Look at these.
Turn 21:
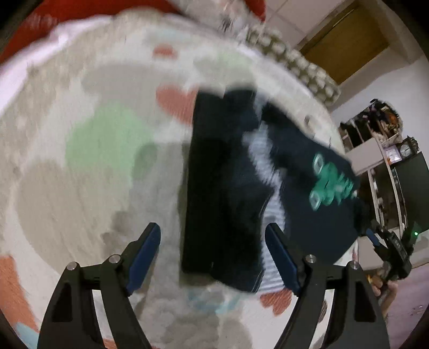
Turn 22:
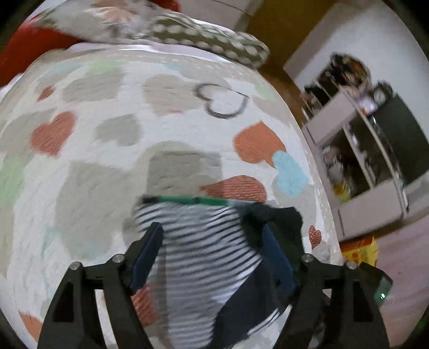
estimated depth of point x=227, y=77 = 36.9 centimetres
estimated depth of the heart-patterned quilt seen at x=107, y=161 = 17.3 centimetres
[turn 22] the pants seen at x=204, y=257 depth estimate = 13.4 centimetres
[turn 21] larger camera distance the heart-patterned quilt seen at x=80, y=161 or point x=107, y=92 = point x=107, y=92
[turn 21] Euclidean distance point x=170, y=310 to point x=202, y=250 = 6.2 centimetres
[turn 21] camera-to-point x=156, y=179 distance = 14.0 centimetres
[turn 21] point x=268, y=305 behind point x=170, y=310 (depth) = 3.6 centimetres
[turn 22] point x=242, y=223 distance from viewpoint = 15.6 centimetres
